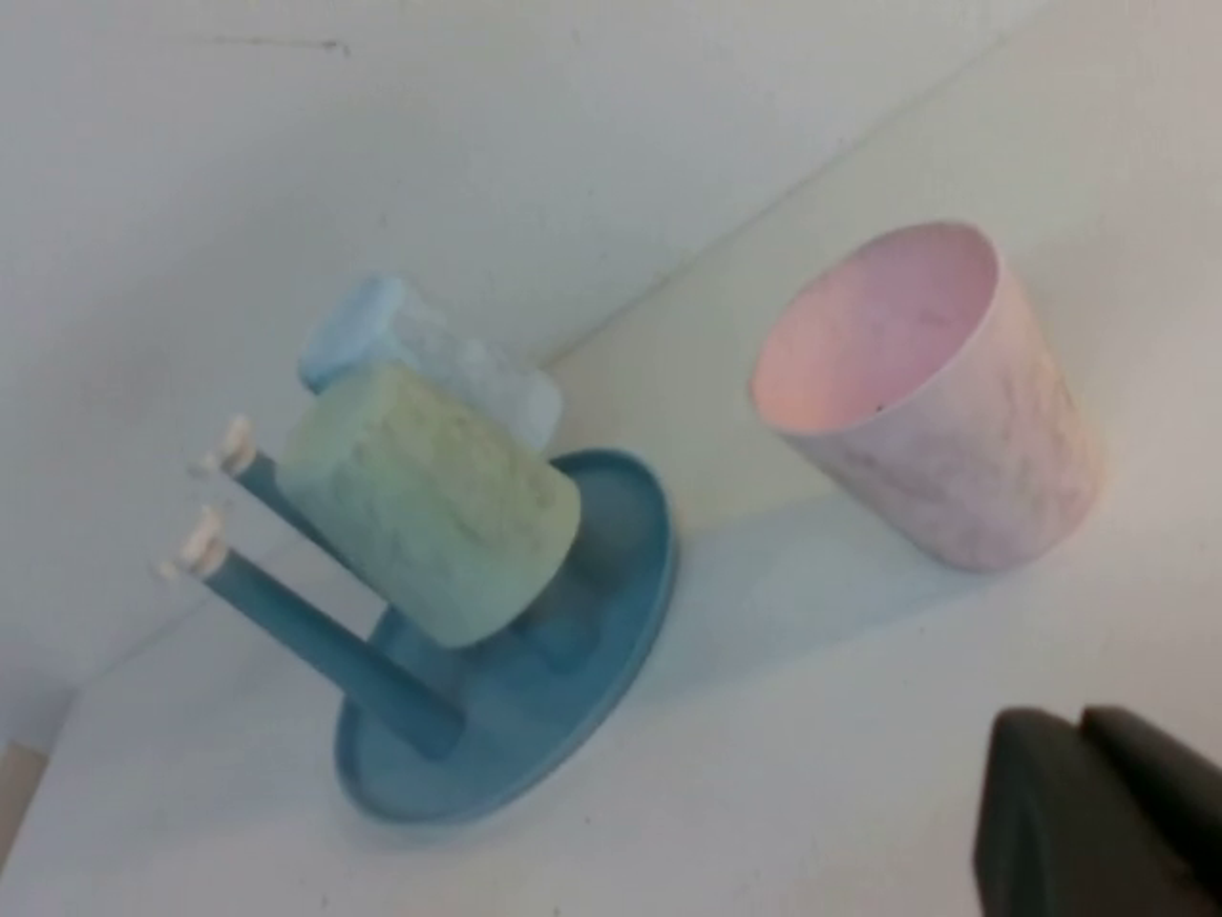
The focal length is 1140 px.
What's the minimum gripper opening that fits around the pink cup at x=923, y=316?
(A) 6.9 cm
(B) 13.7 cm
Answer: (A) 6.9 cm
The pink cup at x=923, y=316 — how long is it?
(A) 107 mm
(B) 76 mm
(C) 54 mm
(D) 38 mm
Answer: (A) 107 mm
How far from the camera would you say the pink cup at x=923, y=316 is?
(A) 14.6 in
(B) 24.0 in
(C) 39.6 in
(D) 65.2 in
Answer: (A) 14.6 in
